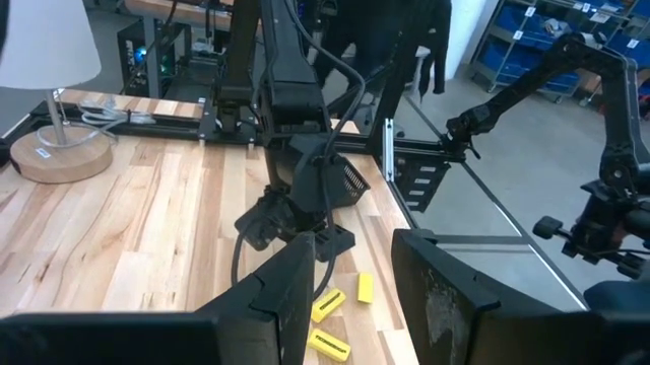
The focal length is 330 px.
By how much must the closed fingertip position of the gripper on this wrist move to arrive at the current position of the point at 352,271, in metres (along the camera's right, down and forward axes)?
(0.032, 0.121, 0.430)

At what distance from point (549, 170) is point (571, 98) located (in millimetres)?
3412

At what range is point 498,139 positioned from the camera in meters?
3.56

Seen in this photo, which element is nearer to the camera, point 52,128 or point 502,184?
point 52,128

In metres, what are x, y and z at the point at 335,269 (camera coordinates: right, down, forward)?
(0.014, 0.136, 0.536)

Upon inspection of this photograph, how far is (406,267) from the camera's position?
3.58 inches

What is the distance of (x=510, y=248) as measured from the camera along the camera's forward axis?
2.12m

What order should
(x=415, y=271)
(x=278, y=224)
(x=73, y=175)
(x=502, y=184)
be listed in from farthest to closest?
(x=502, y=184), (x=73, y=175), (x=278, y=224), (x=415, y=271)

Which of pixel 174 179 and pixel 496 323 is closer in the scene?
pixel 496 323

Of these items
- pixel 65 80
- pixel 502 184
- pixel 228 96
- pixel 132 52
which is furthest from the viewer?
pixel 502 184

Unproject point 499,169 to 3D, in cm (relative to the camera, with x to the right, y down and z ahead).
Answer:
(156.6, -14.5, 297.9)

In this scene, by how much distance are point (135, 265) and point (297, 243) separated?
46.7 centimetres

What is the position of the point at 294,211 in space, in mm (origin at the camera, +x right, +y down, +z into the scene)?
(-41, 32, 405)

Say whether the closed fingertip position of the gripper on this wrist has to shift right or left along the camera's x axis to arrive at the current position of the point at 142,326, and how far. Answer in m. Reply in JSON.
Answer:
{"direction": "left", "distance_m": 0.030}

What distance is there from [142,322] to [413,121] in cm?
356.7

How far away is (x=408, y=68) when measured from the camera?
2.369 feet

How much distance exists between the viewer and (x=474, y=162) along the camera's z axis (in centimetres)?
298.6

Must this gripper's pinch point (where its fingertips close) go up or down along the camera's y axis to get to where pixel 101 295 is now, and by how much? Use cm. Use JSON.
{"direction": "down", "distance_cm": 12.2}

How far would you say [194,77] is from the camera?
109.73 inches

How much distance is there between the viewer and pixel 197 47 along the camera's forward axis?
312.4cm

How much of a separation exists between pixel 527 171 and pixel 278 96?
3.32 meters

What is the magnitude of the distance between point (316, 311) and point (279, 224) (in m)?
0.14

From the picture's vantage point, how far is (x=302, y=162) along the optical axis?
1.094ft

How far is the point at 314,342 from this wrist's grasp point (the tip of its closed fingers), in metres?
0.36

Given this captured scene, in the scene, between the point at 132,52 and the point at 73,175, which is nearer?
the point at 73,175

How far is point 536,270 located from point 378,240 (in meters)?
1.88

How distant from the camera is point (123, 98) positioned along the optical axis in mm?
808
